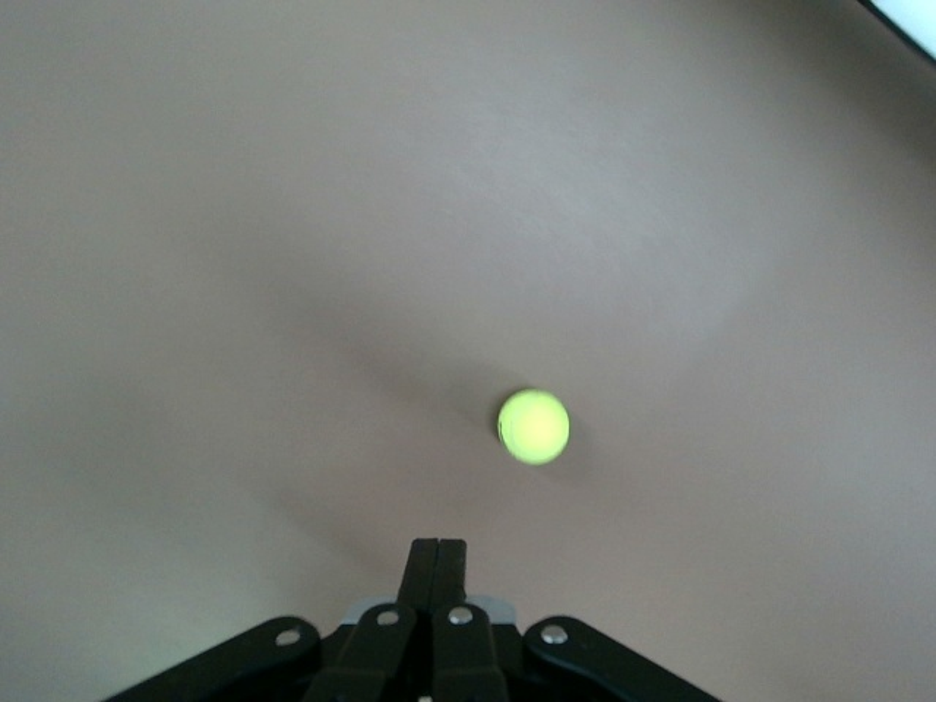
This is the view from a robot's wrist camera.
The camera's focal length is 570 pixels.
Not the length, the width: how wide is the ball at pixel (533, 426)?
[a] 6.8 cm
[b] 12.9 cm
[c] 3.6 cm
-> [a]
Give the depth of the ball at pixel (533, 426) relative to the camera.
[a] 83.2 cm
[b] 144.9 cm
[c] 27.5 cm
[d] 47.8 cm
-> [d]
